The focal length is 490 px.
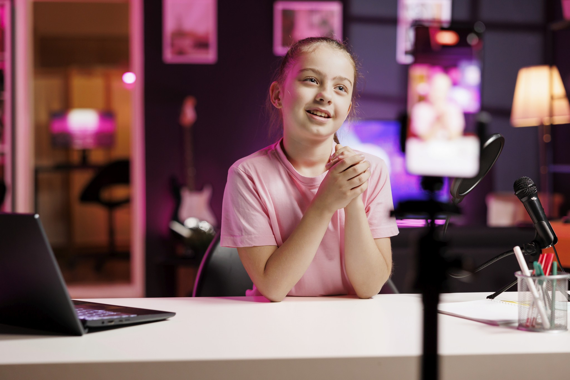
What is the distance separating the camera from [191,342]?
26.1 inches

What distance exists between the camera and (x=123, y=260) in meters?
5.14

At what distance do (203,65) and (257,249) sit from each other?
335 cm

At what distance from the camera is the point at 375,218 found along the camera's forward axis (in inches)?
44.9

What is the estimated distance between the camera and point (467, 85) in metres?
0.42

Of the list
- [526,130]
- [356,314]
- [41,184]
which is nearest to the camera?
[356,314]

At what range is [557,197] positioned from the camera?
4129 mm

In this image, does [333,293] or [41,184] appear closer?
[333,293]

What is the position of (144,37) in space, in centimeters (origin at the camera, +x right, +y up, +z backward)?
(-116, 126, -404)

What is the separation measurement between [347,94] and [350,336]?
2.01 feet

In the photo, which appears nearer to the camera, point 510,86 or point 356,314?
point 356,314

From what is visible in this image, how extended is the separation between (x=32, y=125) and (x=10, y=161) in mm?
438

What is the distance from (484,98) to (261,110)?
1.93 metres

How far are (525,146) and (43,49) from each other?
557 centimetres

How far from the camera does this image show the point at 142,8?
13.2ft

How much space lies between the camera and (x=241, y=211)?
3.56 ft

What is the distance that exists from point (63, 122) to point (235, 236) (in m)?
5.21

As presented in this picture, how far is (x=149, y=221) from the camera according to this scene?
4078mm

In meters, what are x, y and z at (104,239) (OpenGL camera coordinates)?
(-2.20, -0.60, -6.00)

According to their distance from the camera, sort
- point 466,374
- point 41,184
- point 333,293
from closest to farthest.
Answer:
point 466,374 → point 333,293 → point 41,184

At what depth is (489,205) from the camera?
4.16 metres

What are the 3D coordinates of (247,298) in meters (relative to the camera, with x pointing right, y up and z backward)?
(-0.08, -0.22, -0.99)

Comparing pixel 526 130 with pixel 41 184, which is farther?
pixel 41 184
